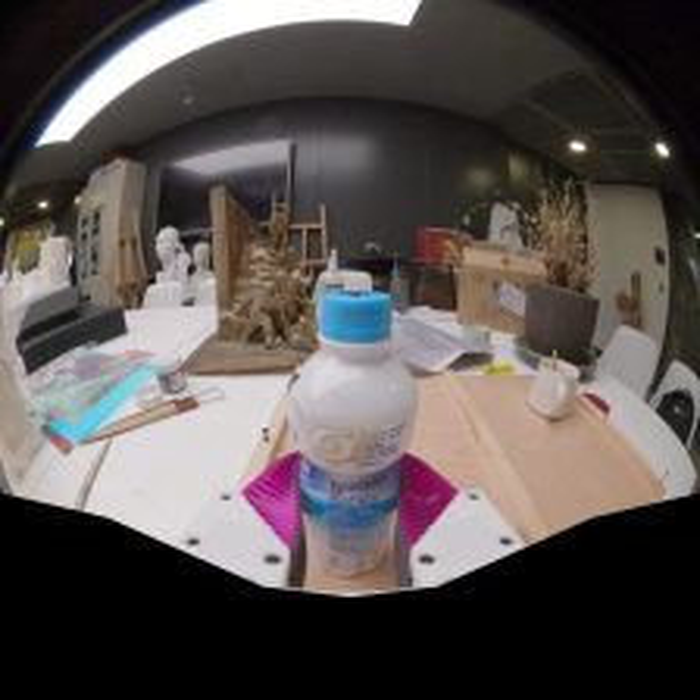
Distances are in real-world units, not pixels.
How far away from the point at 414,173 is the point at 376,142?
0.484 meters

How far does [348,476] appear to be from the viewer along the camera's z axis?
104mm

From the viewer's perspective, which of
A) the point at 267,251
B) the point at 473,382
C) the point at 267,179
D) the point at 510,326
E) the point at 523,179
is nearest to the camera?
the point at 473,382

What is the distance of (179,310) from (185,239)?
176.1 centimetres

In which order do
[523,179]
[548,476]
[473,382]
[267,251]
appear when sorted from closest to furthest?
[548,476] → [473,382] → [267,251] → [523,179]

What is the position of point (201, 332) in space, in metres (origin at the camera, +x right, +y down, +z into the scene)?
(-0.461, -0.048, 0.748)

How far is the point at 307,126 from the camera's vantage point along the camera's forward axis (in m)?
1.957

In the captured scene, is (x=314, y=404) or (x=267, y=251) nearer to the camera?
(x=314, y=404)

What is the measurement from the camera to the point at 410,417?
103mm

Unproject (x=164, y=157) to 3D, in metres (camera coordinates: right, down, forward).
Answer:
(-2.143, -2.177, 1.888)

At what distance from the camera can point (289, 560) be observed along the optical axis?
6.0 cm

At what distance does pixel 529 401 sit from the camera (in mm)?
390

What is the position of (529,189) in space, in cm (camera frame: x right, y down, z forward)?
(219.2, -196.4, 235.4)

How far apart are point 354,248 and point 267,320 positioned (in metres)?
2.063

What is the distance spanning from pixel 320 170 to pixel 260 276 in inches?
83.91

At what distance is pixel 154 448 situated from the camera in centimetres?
27.2

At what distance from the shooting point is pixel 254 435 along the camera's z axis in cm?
33.1

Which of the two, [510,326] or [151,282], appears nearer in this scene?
[510,326]

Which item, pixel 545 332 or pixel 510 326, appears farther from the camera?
pixel 510 326

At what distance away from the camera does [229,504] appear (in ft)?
0.275

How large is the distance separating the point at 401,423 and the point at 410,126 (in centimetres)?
298.7

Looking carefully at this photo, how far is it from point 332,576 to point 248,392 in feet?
1.116

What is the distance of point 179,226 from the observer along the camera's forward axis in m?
2.130
